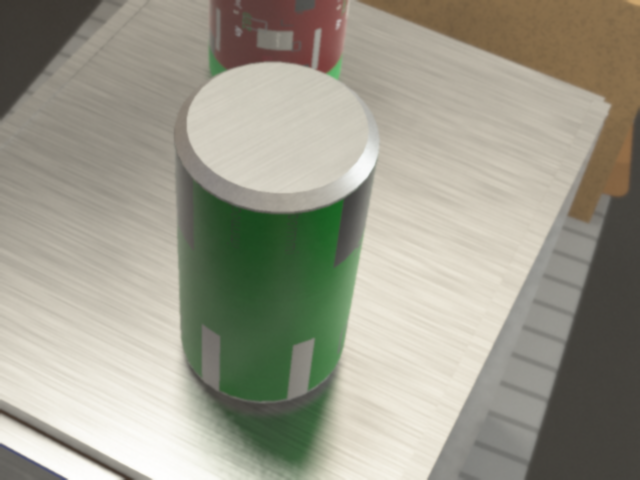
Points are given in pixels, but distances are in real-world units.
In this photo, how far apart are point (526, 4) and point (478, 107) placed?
0.274 m

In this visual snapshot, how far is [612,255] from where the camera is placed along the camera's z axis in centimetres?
212.6

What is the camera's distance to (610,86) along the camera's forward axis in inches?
31.64

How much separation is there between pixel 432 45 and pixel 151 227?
0.185 m

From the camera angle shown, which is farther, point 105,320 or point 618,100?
point 618,100

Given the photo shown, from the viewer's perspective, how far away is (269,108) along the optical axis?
35.3cm

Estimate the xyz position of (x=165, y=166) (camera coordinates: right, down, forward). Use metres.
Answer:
(-0.070, -0.033, 0.497)

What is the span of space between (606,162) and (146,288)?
0.507 metres

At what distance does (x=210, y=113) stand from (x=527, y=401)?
20.18 inches

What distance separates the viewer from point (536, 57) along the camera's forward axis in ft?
2.663

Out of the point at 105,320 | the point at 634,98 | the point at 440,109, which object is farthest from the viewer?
the point at 634,98

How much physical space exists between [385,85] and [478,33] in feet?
0.979

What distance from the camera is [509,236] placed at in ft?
1.599

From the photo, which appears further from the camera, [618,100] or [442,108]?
[618,100]

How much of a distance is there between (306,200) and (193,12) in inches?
10.33

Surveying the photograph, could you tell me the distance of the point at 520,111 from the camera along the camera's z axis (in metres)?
0.538

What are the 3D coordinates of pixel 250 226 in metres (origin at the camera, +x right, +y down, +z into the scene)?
(-0.021, -0.004, 0.338)

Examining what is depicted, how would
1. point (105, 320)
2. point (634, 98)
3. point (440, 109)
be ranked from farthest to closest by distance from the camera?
1. point (634, 98)
2. point (440, 109)
3. point (105, 320)

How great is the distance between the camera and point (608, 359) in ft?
6.471

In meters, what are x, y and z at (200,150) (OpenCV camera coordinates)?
(-0.037, -0.028, 0.339)

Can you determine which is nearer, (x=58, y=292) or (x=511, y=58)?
(x=58, y=292)

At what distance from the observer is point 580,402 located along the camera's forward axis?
1.911 metres

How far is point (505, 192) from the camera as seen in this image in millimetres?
504
